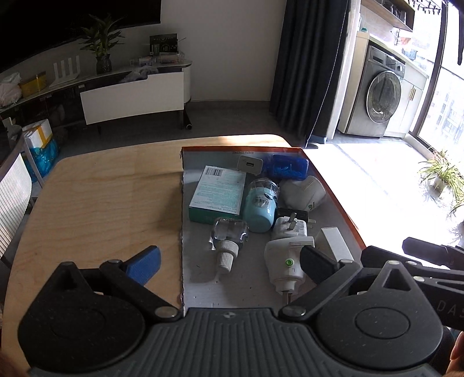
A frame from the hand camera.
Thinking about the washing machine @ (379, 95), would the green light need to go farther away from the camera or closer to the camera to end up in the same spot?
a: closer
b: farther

b

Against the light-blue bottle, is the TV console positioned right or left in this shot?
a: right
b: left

b

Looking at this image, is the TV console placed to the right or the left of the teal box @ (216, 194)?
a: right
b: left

b

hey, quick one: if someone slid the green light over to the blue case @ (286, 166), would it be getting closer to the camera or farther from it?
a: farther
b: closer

a

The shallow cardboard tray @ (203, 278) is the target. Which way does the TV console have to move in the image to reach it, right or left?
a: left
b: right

b

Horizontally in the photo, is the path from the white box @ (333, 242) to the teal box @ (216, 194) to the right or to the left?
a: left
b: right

a

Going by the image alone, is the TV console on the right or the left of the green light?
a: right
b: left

b

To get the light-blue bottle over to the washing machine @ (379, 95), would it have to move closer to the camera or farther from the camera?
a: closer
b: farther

b

